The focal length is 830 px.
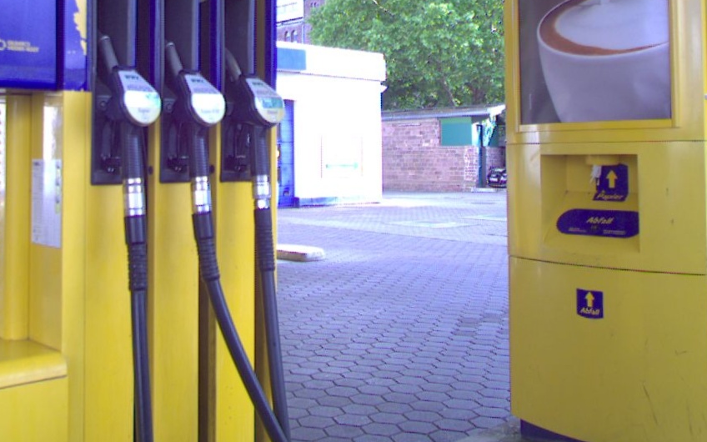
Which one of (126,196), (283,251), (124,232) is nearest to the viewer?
(283,251)

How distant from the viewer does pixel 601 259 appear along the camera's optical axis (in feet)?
41.9

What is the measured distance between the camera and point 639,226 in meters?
19.4

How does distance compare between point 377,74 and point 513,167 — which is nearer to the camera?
point 513,167

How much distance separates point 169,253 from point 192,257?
454 mm

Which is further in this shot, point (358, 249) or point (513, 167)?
point (358, 249)

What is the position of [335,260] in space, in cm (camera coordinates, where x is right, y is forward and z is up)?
(-26, 1120, -50)

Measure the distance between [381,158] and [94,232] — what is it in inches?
495

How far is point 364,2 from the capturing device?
40059 mm

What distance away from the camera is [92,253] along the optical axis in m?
11.6

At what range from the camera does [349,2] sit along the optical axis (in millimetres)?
38975

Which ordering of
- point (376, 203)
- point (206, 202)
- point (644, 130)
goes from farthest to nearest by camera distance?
point (376, 203) > point (206, 202) > point (644, 130)

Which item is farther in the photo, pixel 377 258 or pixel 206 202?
pixel 377 258

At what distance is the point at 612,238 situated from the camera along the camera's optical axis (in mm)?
17038

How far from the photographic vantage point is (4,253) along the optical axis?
27.1 feet

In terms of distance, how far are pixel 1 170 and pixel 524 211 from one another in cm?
596

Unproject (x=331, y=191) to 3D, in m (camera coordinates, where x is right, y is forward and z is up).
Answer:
(-0.69, 24.51, 0.84)

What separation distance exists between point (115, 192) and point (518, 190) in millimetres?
17351

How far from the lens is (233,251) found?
10825 millimetres

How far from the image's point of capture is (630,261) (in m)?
12.9

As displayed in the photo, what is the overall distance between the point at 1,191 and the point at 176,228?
278 centimetres

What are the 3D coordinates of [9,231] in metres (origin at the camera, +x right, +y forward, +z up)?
(-3.58, 8.29, -0.14)

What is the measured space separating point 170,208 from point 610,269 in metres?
5.81
